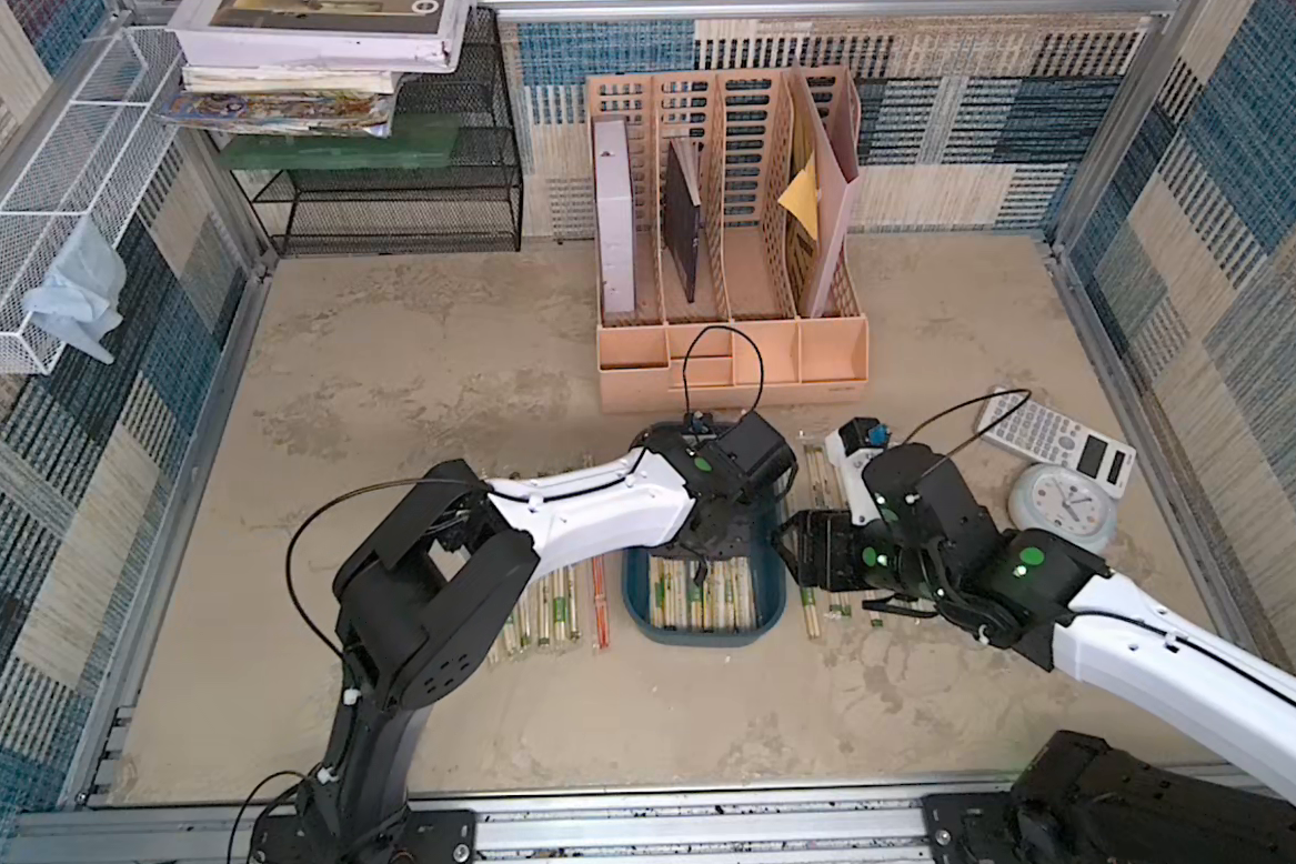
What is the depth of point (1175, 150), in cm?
102.1
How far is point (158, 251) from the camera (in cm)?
103.1
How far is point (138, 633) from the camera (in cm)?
93.9
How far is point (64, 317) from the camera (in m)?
0.67
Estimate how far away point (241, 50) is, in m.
0.83
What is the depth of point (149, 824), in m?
0.79
